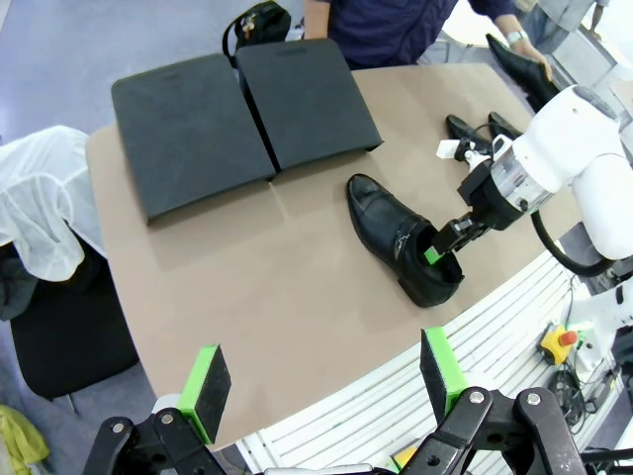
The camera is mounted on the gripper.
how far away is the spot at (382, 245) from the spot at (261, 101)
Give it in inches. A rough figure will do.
About 12 inches, straight-line.
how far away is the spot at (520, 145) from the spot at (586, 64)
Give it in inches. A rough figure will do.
About 145 inches, straight-line.
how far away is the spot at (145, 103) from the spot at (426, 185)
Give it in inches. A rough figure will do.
About 22 inches, straight-line.
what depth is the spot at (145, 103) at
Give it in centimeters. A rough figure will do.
Somewhere near 50 centimeters.
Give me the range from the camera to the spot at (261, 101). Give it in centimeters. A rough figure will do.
Estimated at 57 centimeters.
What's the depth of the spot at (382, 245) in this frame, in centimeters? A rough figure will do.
I'd estimate 58 centimeters.
